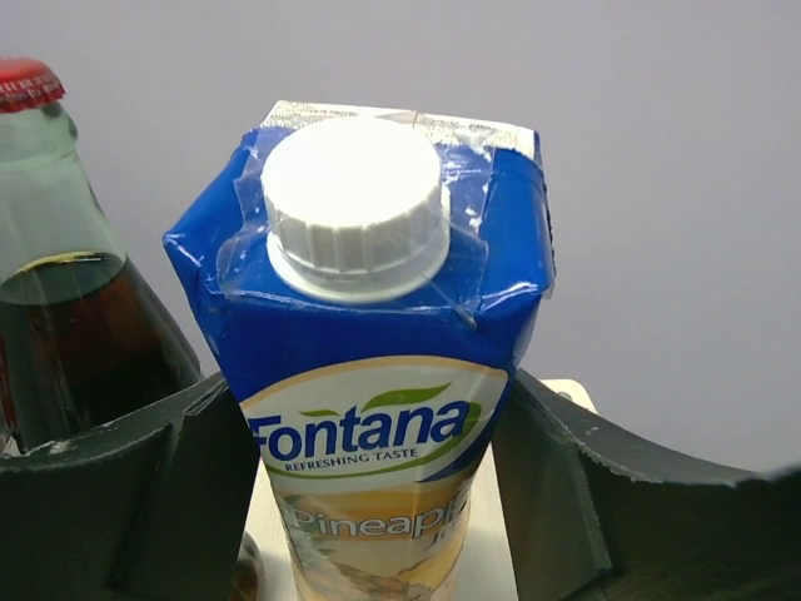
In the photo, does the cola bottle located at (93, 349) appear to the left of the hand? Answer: Yes
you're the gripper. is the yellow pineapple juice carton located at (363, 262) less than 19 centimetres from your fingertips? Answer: Yes
